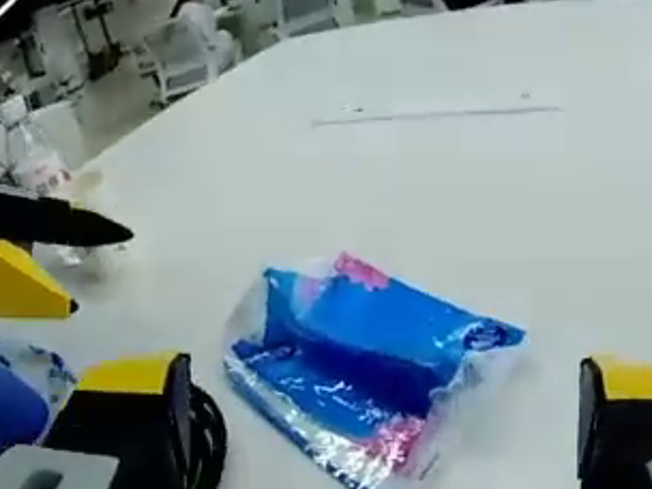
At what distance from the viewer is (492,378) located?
0.20 metres

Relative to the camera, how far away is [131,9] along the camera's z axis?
4776 mm

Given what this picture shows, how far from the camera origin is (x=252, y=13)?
3206mm

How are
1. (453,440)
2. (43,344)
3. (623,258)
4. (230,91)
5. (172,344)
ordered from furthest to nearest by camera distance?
(230,91), (43,344), (172,344), (623,258), (453,440)

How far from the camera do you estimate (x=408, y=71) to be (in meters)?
0.61

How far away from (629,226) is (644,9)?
2.183 ft

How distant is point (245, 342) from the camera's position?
25.2 cm

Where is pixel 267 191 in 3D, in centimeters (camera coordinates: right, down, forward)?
(-5.7, -4.9, 42.9)

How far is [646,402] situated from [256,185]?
40.9 centimetres

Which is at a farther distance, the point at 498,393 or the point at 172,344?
the point at 172,344

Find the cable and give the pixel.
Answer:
[202, 449]

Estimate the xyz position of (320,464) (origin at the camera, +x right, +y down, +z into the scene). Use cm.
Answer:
(-0.5, 10.2, 19.2)

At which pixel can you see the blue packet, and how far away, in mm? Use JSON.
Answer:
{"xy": [359, 369], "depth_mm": 205}

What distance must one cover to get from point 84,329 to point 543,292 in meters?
0.33

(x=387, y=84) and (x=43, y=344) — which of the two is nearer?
(x=43, y=344)

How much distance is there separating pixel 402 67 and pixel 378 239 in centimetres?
42.3

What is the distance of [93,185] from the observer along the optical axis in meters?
0.36

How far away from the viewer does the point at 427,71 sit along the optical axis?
1.937 feet

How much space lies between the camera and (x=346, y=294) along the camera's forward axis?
0.25 meters
